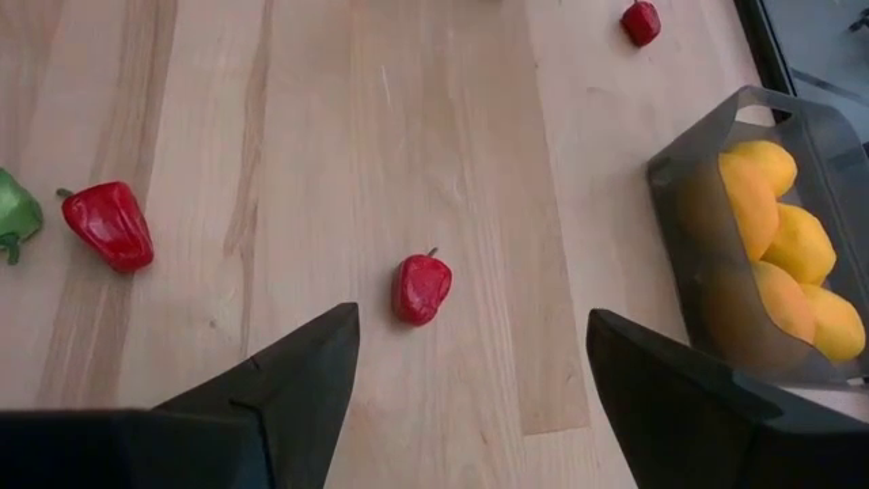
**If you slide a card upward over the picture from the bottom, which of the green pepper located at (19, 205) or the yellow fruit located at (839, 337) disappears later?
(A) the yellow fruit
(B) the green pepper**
B

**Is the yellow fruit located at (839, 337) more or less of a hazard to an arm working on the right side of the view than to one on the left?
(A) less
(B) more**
B

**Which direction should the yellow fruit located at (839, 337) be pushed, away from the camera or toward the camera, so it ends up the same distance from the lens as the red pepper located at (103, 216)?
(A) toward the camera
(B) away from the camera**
A

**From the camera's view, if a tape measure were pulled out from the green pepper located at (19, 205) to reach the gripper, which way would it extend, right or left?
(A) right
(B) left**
A

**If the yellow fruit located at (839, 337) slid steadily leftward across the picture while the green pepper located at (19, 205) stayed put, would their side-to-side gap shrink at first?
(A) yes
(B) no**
A

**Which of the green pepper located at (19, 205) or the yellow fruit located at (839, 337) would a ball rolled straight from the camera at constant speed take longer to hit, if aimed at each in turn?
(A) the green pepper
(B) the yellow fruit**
B

